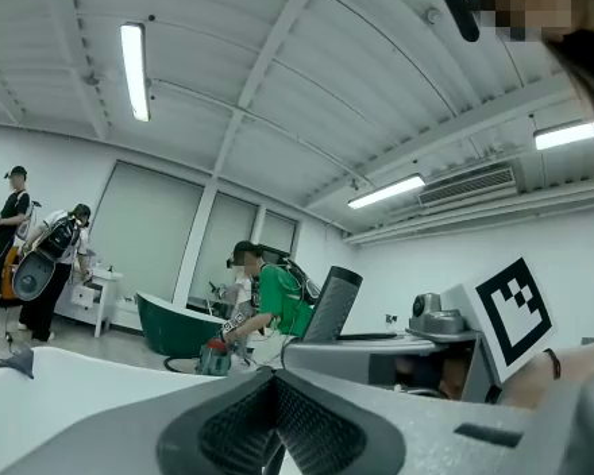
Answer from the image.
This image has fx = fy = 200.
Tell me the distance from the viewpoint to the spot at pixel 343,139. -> 2.44 metres.
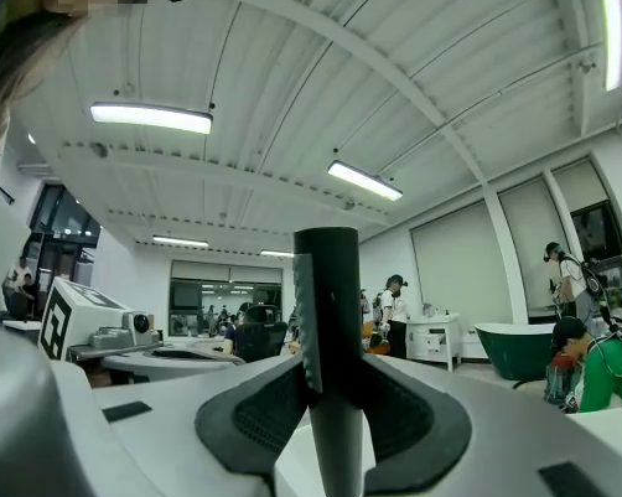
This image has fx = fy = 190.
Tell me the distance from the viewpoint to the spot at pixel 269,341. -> 1.54 metres.
